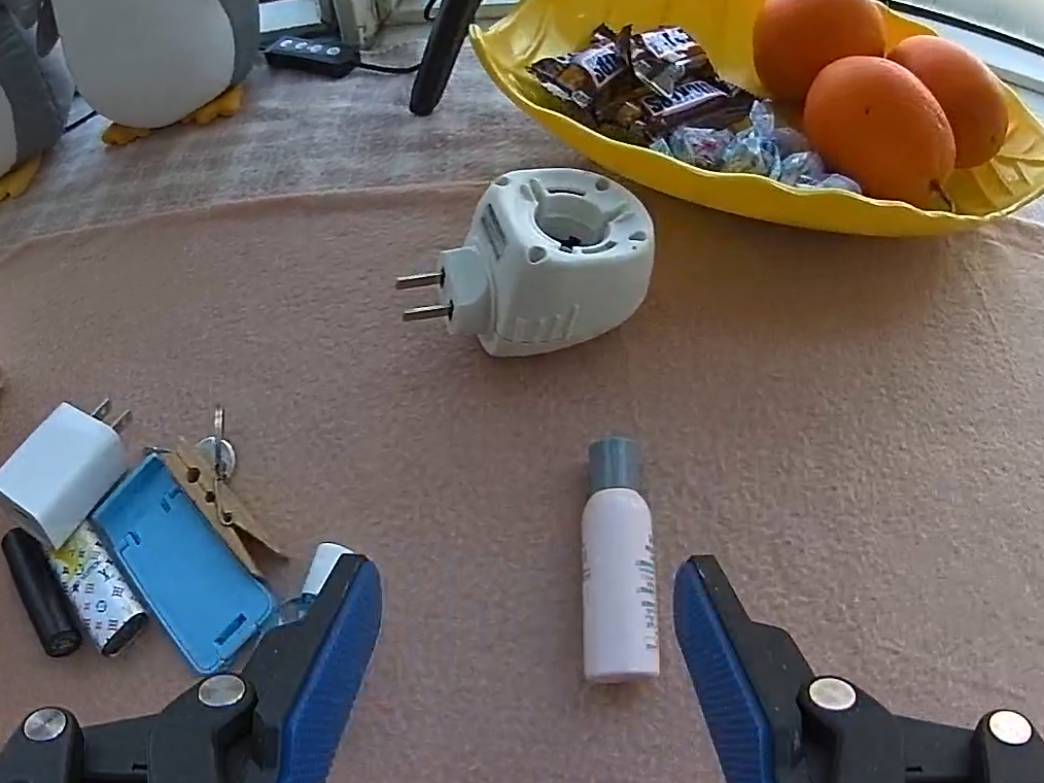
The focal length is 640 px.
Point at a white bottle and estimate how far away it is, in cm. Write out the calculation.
Location: (619, 574)
Opposite edges: (581, 560), (654, 559)
Apparent size = √((654 − 581)² + (560 − 559)²) = 73 px
Real size ≈ 2.0 cm
Distance = focal length × real size / apparent size = 640 × 2.0 / 73 = 17.5 cm
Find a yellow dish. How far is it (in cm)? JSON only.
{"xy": [1028, 174], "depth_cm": 23.3}
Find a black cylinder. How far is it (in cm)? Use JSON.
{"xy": [39, 597], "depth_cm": 16.6}
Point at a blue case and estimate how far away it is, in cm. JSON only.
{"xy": [178, 565], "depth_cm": 18.3}
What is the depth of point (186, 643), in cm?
17.0
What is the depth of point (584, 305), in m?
0.193
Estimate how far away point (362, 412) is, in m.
0.214
